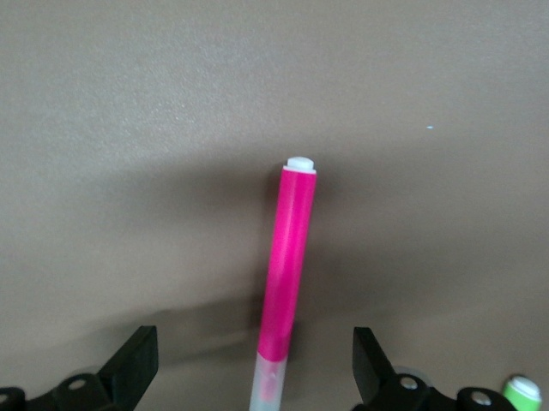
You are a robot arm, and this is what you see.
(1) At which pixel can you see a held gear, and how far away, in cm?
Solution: Not in the image.
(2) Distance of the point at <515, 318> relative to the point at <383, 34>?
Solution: 16.8 cm.
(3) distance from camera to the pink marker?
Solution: 14.6 cm.
